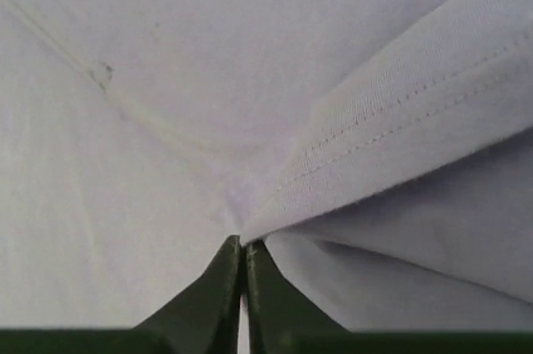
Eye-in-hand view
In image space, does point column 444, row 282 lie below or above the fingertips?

Below

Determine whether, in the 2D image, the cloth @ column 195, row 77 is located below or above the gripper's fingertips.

Above

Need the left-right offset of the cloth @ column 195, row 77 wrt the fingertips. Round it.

Left 2 cm

